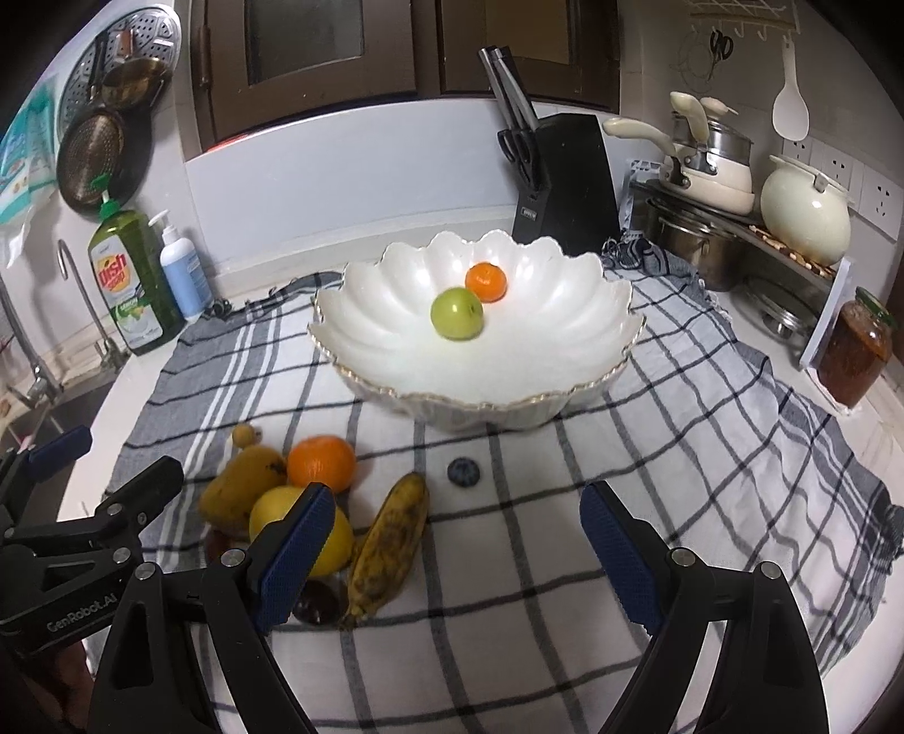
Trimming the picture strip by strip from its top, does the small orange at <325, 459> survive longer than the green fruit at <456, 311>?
Yes
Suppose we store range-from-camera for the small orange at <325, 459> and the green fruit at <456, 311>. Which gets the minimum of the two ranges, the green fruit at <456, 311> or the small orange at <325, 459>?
The small orange
